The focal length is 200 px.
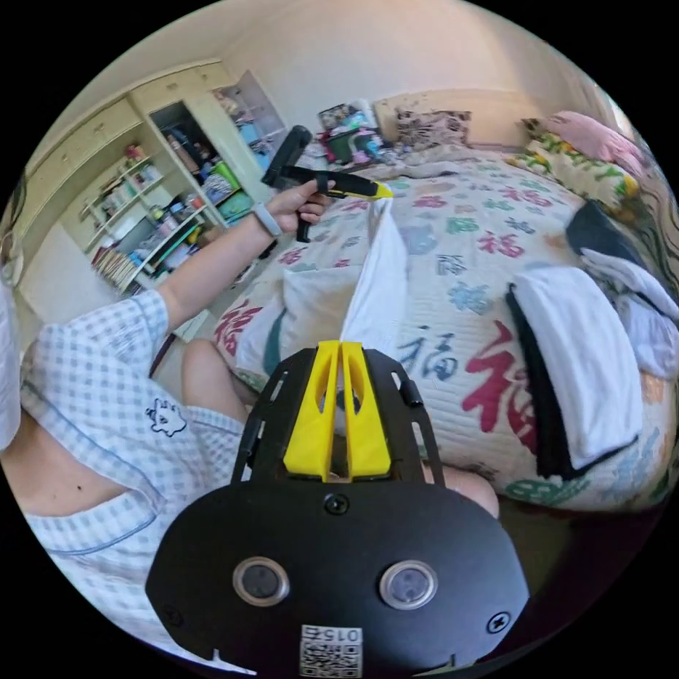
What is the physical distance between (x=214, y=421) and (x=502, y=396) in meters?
0.511

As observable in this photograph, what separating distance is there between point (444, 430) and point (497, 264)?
13.41 inches

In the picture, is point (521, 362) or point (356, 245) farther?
point (356, 245)

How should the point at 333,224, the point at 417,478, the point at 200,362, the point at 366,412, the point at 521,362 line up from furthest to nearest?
the point at 333,224 > the point at 200,362 > the point at 521,362 > the point at 366,412 > the point at 417,478

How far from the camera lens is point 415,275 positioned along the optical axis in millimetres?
396

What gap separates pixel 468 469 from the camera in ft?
0.693

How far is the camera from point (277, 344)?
1.394ft

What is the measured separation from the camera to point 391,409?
0.075 m

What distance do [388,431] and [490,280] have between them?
0.391m

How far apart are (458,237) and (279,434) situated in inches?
21.43

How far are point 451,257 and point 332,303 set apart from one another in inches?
11.09

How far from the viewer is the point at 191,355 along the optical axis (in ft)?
1.655

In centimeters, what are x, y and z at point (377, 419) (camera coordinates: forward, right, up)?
(7.2, 1.4, -3.0)

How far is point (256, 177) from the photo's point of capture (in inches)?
68.32

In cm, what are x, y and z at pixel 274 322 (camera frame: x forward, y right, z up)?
(47.2, -15.4, 4.1)

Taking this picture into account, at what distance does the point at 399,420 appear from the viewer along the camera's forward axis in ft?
0.232

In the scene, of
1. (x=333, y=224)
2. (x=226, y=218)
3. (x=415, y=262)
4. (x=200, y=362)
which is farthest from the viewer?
(x=226, y=218)

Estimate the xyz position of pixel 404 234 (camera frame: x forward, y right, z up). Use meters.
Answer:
(0.499, 0.177, 0.285)

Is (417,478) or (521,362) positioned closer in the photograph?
(417,478)

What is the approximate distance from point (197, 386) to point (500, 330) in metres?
0.668

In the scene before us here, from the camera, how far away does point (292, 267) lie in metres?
0.634

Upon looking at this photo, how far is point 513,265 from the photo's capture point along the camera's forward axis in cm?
30.7

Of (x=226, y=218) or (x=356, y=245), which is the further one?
(x=226, y=218)
